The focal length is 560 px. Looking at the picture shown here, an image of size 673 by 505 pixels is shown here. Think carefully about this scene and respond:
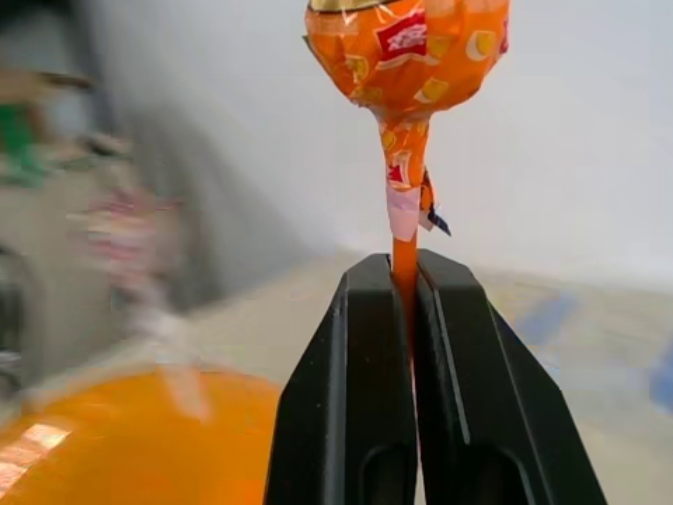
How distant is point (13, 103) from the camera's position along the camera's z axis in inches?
36.02

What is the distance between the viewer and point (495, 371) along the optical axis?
0.065 metres

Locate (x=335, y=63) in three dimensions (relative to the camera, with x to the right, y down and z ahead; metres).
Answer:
(0.000, -0.031, 0.091)

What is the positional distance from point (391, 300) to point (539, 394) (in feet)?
0.073

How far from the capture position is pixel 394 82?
0.086 m

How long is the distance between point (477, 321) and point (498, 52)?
0.152 ft

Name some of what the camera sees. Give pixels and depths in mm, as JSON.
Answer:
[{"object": "orange lollipop", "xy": [407, 10], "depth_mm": 80}]

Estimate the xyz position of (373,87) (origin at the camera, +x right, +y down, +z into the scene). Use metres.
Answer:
(0.006, -0.026, 0.088)

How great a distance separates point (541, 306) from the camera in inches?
24.91

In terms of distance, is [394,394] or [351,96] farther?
[351,96]

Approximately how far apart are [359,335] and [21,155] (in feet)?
3.355

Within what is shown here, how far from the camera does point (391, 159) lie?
9.2 centimetres

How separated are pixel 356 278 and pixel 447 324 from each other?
0.018 meters

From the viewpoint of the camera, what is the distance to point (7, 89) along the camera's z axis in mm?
917

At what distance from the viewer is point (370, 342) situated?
0.068 m

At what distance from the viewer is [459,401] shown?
61mm
